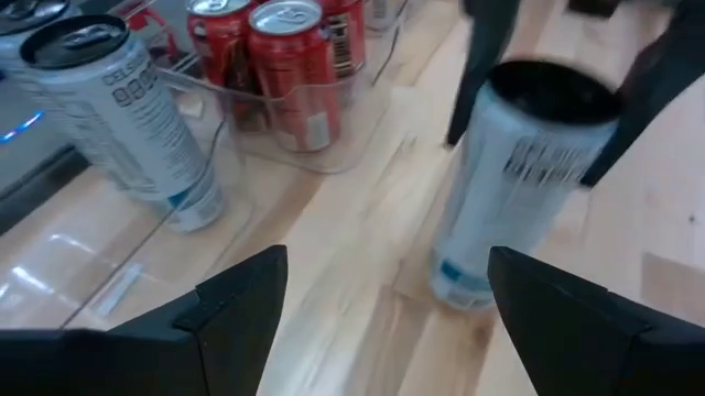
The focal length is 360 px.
What's the left-right, up-down, front-back correction to get the jaws on the silver can at (x=505, y=198)?
(A) right by 57 millimetres, up by 2 millimetres and forward by 55 millimetres (B) left by 57 millimetres, up by 2 millimetres and forward by 55 millimetres
=> (A)
I'm teleoperating. How do I nudge the gripper in its own frame to get to the red can at (x=218, y=25)?
(A) left by 118 millimetres, down by 90 millimetres and forward by 211 millimetres (B) right by 118 millimetres, up by 90 millimetres and forward by 211 millimetres (C) left by 118 millimetres, up by 90 millimetres and forward by 211 millimetres (D) right by 118 millimetres, down by 90 millimetres and forward by 211 millimetres
=> (C)
